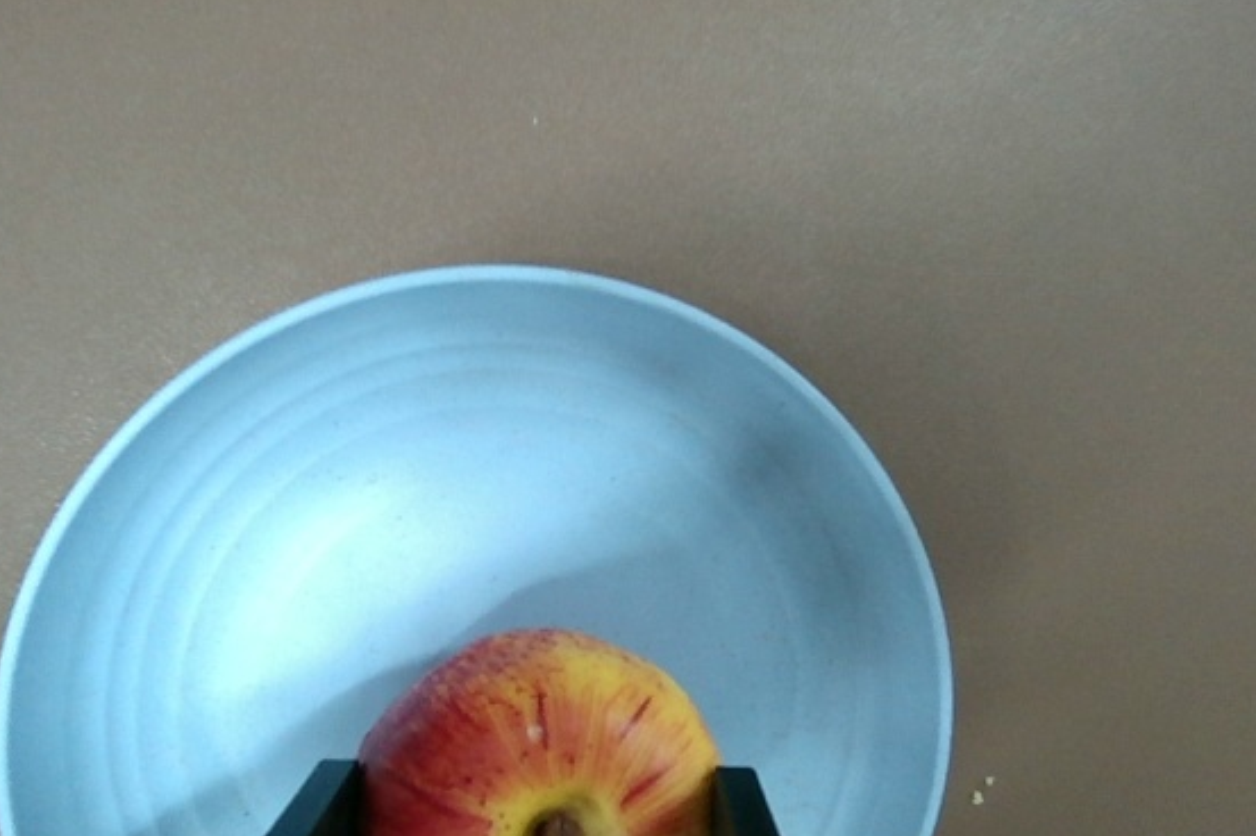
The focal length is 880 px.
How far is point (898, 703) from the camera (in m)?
0.201
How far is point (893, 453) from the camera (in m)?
0.217
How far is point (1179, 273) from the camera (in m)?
0.222
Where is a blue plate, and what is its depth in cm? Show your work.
Location: (425, 462)
Opposite edges: (20, 592), (933, 585)
Apparent size = √((933 − 20)² + (592 − 585)²) = 913 px
Physical size ≈ 18.3 cm
Distance = focal length × physical size ÷ apparent size = 880 × 18.3 ÷ 913 = 17.6 cm
